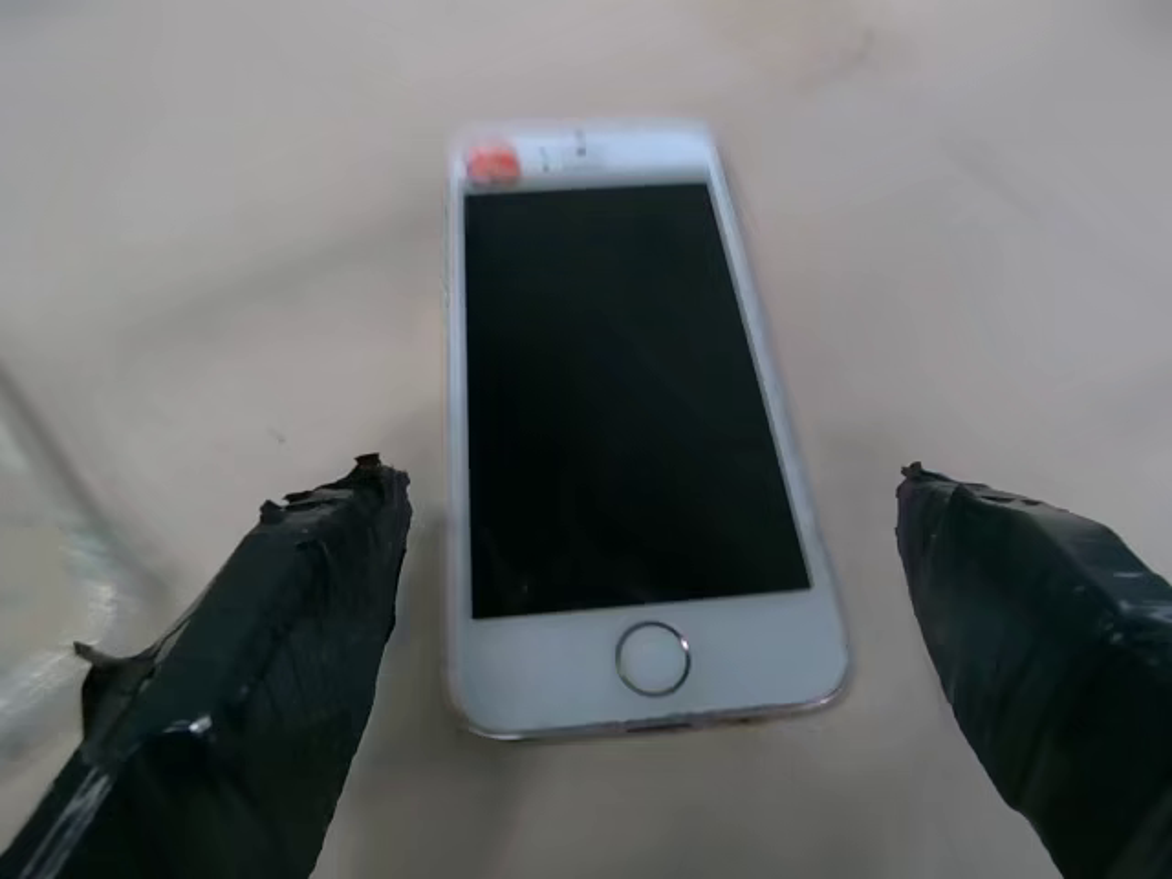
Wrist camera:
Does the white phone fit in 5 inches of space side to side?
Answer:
Yes.
